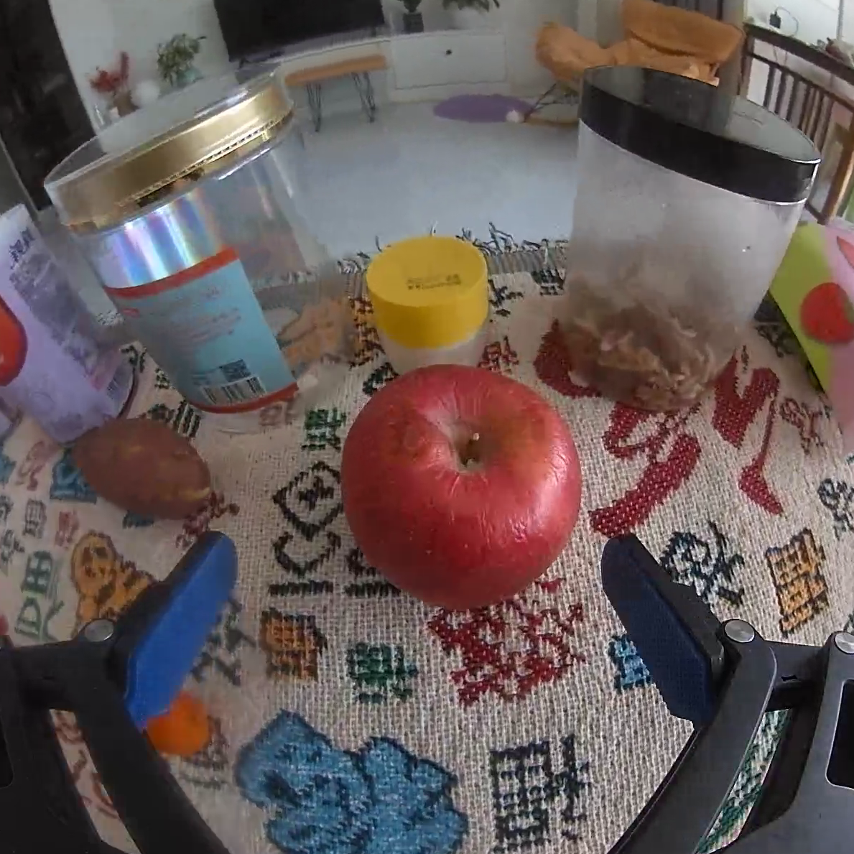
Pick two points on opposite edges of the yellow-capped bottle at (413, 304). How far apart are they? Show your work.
Physical size ≈ 4.3 cm
Endpoints: (372, 309), (489, 295)
Size in the image = sqrt((489 - 372)^2 + (309 - 295)^2) = 118 px
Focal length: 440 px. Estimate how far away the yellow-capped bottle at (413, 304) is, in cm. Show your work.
Depth = focal length * physical size / size in the image = 440 * 4.3 / 118 = 16.0 cm
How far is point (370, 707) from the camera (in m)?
0.11
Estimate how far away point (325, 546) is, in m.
0.15
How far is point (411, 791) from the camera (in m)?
0.10
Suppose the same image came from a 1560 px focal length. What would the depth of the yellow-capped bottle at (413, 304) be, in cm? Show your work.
Depth = focal length * physical size / size in the image = 1560 * 4.3 / 118 = 56.8 cm
